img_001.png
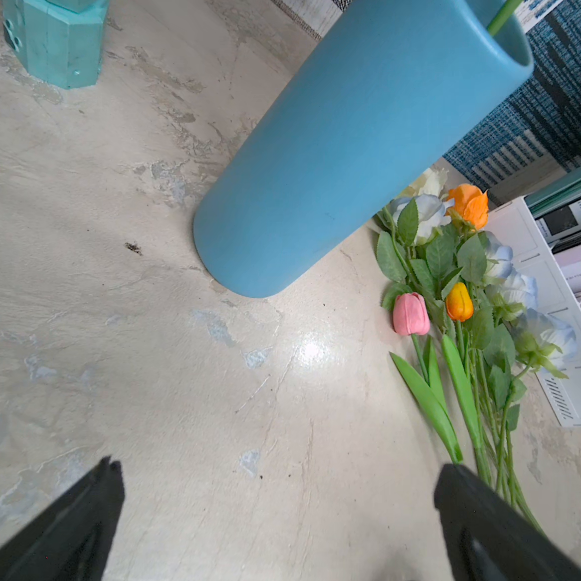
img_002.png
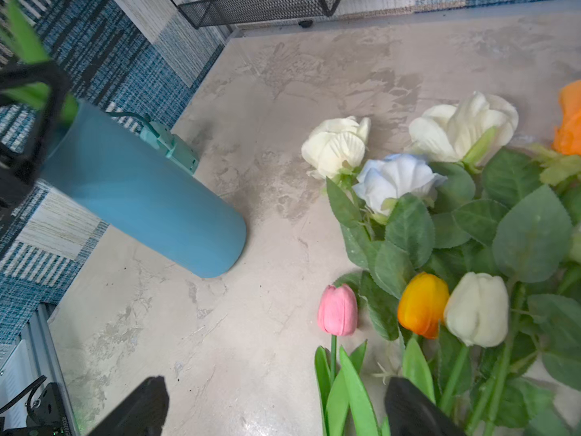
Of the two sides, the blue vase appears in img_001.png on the right.
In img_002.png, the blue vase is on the left.
